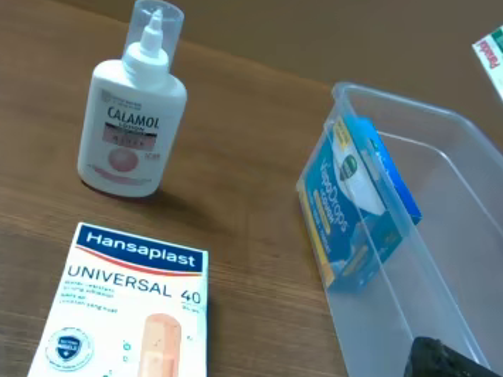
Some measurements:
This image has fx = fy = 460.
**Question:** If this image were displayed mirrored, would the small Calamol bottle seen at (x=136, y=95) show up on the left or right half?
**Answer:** Right

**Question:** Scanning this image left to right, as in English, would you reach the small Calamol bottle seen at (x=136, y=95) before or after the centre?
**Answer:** Before

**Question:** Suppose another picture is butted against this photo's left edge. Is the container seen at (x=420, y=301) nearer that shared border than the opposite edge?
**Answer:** No

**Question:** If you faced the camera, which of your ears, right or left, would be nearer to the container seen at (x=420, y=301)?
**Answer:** Left

